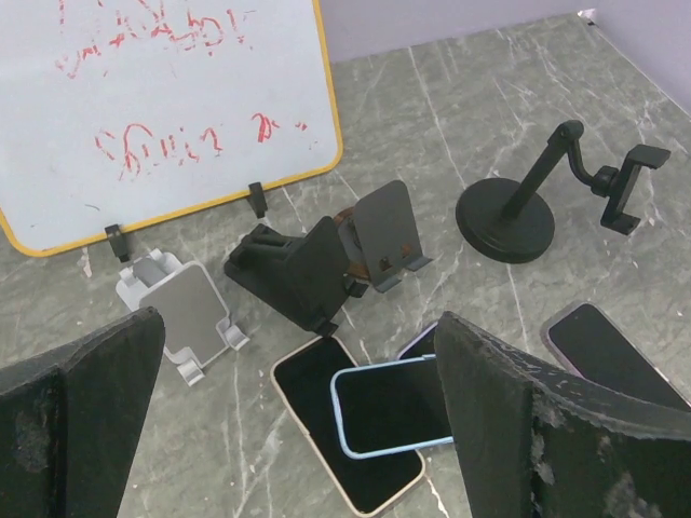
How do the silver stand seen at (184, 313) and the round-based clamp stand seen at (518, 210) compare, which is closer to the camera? the silver stand
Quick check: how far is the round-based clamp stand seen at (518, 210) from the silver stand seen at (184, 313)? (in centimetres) approx. 37.2cm
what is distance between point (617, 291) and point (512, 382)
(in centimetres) approx. 51.3cm
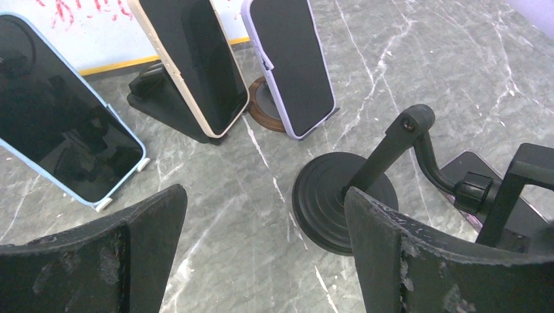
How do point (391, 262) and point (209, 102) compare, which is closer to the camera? point (391, 262)
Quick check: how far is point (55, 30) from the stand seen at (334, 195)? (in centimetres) approx. 34.2cm
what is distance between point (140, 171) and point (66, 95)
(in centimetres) approx. 9.2cm
